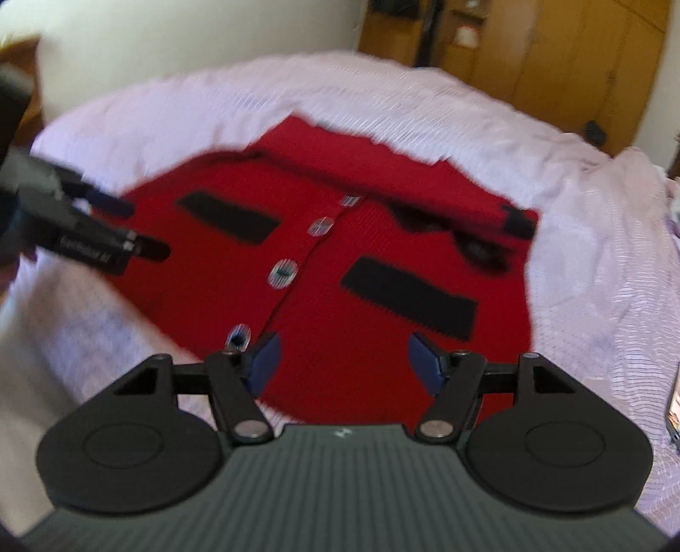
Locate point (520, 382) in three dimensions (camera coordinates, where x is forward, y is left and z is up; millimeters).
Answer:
(69, -46, -31)

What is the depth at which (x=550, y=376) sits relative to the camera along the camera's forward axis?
71 millimetres

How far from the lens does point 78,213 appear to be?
0.491ft

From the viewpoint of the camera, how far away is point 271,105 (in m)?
0.562

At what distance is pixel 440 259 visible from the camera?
307 mm

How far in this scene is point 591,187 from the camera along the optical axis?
598 millimetres

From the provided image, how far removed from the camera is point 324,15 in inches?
85.48

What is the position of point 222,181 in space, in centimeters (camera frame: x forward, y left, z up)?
(35.4, 14.7, 9.9)

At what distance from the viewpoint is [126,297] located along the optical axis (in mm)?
214

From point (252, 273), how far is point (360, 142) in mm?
333

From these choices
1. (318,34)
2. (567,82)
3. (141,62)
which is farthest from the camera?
(318,34)

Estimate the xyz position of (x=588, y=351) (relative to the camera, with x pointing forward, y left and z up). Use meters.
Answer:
(0.224, -0.233, -0.084)

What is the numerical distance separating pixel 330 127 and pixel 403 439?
0.563 m

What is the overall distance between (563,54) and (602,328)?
260.2 cm

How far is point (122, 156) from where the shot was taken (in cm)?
37.7

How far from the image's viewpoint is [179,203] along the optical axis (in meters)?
0.311

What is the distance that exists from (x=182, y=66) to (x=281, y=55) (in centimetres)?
90.7

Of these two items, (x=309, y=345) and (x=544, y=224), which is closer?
(x=309, y=345)

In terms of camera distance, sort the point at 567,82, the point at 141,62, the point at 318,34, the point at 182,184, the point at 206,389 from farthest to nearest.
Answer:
the point at 318,34 > the point at 567,82 > the point at 141,62 > the point at 182,184 > the point at 206,389

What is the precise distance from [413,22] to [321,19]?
0.851 metres

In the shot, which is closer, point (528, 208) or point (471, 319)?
point (471, 319)

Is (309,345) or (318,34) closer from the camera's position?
(309,345)

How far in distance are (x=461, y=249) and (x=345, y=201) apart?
140mm
